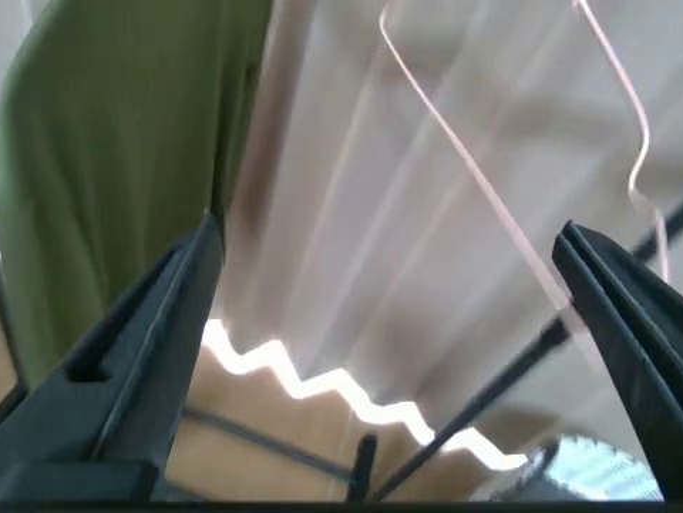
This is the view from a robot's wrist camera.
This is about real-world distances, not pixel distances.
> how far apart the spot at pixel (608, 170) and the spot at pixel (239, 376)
Around 82.1 centimeters, point to point.
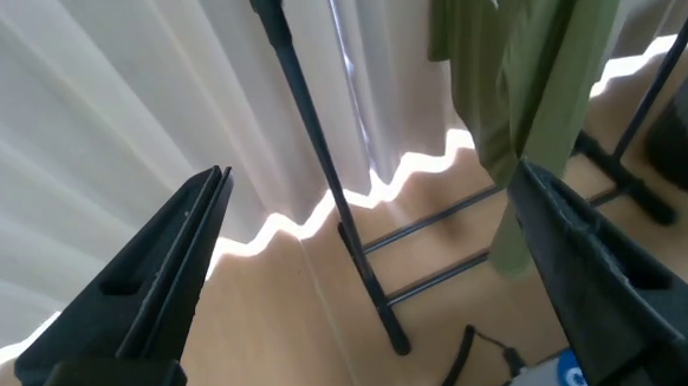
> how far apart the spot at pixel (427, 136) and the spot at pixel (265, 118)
Around 43.9 centimeters, point to point.
